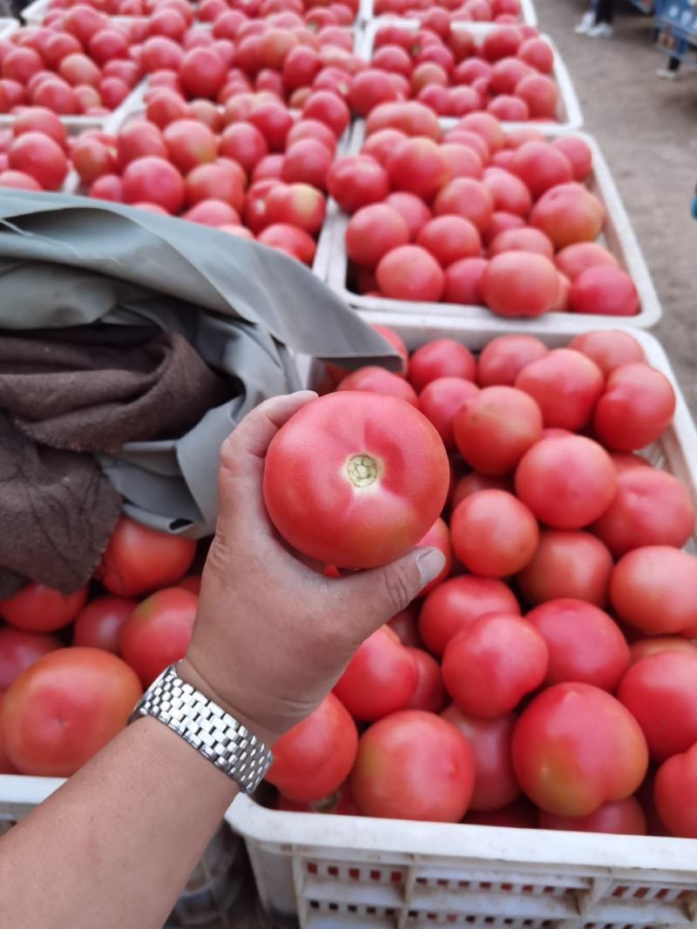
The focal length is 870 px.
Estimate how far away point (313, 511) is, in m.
0.394
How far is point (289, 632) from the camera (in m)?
0.401
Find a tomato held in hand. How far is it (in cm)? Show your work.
Pixel: (355, 479)
Edges: (266, 504), (446, 454)
Apparent span = √((446 - 266)² + (504 - 454)²) = 187 px
Actual span ≈ 8.8 cm
Depth = focal length × actual span / apparent span = 870 × 8.8 / 187 = 40.9 cm
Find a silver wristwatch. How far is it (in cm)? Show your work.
Pixel: (206, 730)
Edges: (151, 684), (264, 774)
Apparent span = √((264 - 151)² + (774 - 684)²) = 144 px
Actual span ≈ 6.7 cm
Depth = focal length × actual span / apparent span = 870 × 6.7 / 144 = 40.5 cm
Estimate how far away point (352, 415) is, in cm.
41.2
